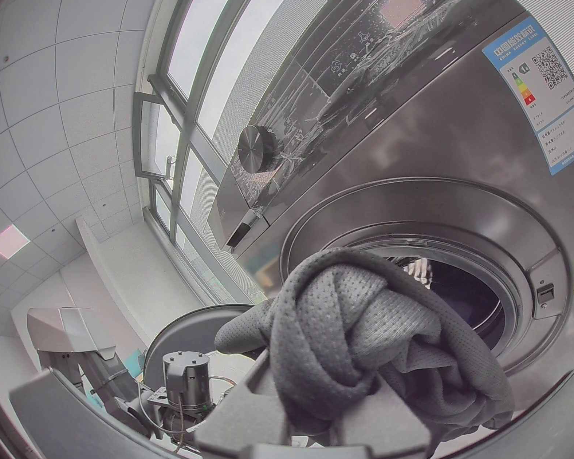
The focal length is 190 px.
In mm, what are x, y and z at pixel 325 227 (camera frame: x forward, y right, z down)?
(232, 48, -2)

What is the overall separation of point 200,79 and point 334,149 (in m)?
1.645

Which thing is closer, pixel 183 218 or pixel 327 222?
pixel 327 222

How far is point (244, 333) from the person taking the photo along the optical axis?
0.080 meters

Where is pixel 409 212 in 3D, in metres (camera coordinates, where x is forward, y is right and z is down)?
(0.158, 0.117, -0.016)

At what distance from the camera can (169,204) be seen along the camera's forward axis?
8.593ft

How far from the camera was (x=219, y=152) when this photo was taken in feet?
4.874

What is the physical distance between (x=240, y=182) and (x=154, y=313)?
3.793 meters

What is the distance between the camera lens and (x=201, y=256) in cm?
263.3

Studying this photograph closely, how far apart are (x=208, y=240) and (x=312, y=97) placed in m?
2.566

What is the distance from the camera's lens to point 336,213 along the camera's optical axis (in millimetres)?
209

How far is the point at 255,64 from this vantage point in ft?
2.973

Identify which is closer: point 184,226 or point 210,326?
point 210,326

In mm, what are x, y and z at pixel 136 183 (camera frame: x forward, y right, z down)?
(2727, -2584, -757)

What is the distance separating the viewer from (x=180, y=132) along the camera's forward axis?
1.610 m

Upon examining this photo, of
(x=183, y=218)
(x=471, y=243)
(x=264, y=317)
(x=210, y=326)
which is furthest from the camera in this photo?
(x=183, y=218)

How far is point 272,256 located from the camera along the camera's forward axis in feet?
1.080

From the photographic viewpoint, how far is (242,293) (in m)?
2.591

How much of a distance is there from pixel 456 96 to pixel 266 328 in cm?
18.6

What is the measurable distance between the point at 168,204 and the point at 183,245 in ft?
3.292

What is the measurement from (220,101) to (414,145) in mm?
1518

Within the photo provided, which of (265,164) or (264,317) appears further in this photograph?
(265,164)

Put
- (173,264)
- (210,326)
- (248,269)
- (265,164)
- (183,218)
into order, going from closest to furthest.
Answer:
(265,164), (210,326), (248,269), (183,218), (173,264)
